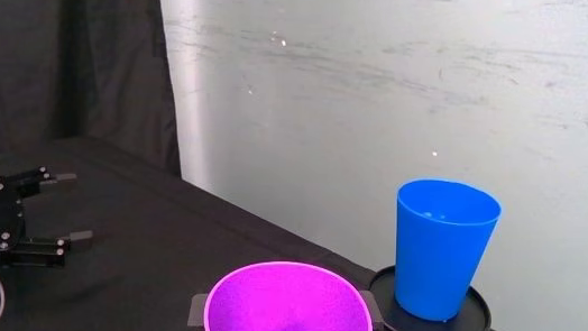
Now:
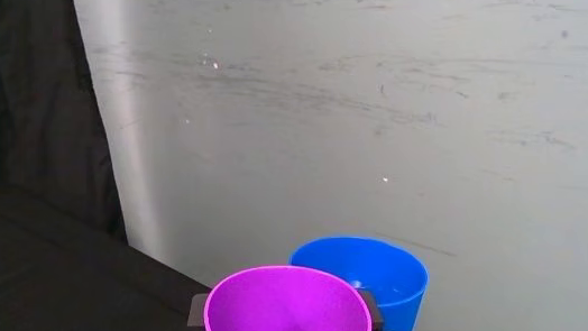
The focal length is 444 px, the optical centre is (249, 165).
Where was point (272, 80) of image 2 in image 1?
[336, 59]
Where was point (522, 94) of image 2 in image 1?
[568, 84]
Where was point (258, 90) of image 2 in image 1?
[322, 67]
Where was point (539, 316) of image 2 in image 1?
[563, 280]
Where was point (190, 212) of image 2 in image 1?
[243, 176]
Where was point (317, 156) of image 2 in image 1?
[372, 130]
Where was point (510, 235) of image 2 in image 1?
[544, 207]
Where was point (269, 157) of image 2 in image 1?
[327, 129]
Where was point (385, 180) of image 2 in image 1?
[434, 154]
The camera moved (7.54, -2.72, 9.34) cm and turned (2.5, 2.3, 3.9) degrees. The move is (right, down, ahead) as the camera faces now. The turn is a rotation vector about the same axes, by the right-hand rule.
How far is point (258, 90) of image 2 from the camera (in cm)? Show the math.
Same point in image 1: (322, 67)
Lens distortion: small
Without the rotation = (322, 67) rotated by (-2.5, -2.3, -3.9) degrees = (297, 84)
Shift in x = 297 - 258 = 39 px
Pixels from centre = 297 - 249 = 48 px
Depth = (focal length * move right - pixels from centre * move ahead) / shift = (444 * 7.54 - 48 * 9.34) / 39 = (3347.76 - 448.32) / 39 = 2899.44 / 39 = 74.3 cm
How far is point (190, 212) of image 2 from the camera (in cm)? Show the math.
Same point in image 1: (243, 176)
Lens distortion: small
Without the rotation = (243, 176) rotated by (-2.5, -2.3, -3.9) degrees = (227, 196)
Shift in x = 227 - 190 = 37 px
Pixels from centre = 227 - 249 = -22 px
Depth = (focal length * move right - pixels from centre * move ahead) / shift = (444 * 7.54 - (-22) * 9.34) / 37 = (3347.76 - (-205.48)) / 37 = 3553.24 / 37 = 96.0 cm
